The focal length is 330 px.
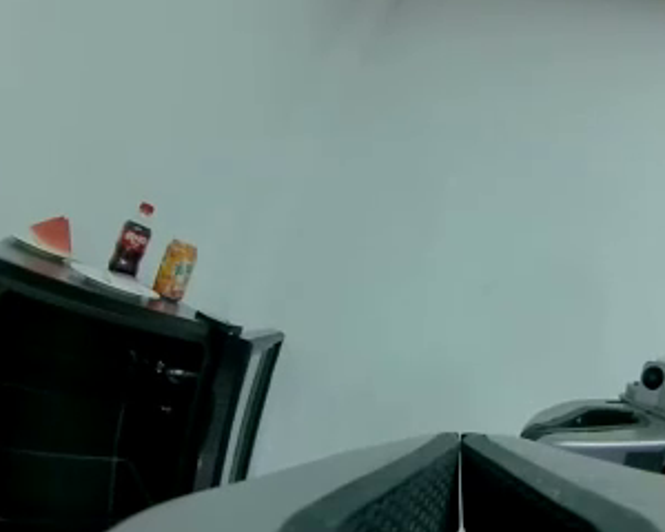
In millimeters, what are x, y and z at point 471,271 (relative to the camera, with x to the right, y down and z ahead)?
(340, 13, 783)

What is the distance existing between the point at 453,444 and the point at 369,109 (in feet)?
3.765

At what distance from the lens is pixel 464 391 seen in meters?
0.711

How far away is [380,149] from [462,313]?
0.566 meters

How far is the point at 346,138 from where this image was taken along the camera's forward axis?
1.077m

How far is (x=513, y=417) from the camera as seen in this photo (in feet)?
2.107

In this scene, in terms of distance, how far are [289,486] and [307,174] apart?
3.546 ft

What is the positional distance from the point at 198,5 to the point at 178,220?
55.8 centimetres

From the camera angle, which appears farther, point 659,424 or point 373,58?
point 373,58

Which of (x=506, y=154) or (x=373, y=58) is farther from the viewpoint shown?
(x=373, y=58)

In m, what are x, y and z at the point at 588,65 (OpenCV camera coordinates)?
(0.787, -0.700, 0.793)

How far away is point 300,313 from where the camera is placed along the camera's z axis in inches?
37.75

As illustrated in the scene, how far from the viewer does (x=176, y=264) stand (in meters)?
0.690

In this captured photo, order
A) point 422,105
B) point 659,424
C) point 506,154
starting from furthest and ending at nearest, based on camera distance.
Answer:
point 422,105 > point 506,154 > point 659,424

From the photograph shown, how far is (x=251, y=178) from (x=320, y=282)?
0.417 m

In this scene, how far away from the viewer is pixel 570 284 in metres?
0.661

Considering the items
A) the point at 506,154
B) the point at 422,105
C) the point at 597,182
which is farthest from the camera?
the point at 422,105

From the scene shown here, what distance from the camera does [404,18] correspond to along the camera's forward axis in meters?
1.178

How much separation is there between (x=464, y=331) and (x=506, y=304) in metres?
0.123

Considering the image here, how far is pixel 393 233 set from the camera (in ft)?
2.971

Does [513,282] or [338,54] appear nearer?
[513,282]

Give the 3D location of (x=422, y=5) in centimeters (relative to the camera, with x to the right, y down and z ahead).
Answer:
(29.2, -109.1, 117.1)

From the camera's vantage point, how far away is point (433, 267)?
830 mm
